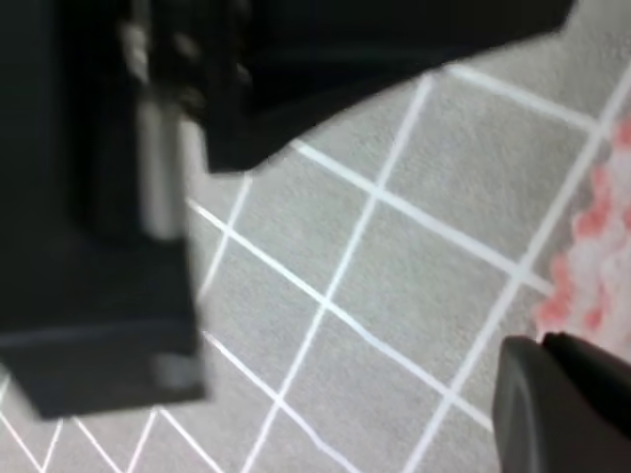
Operator: Quick one: depth of point (197, 183) (mm)?
Robot: 226
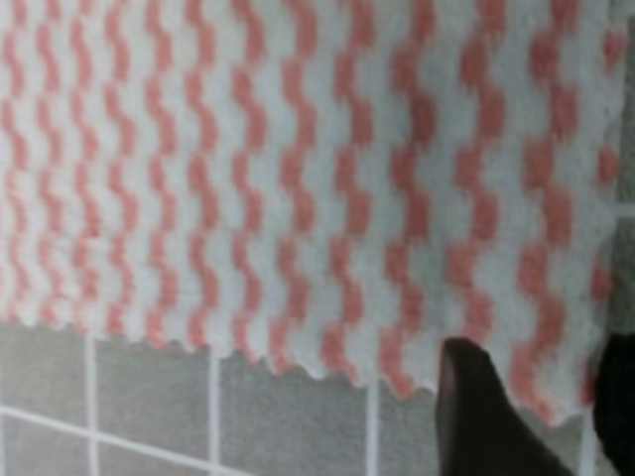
Operator: Quick one: depth of point (152, 459) (mm)?
Robot: 186
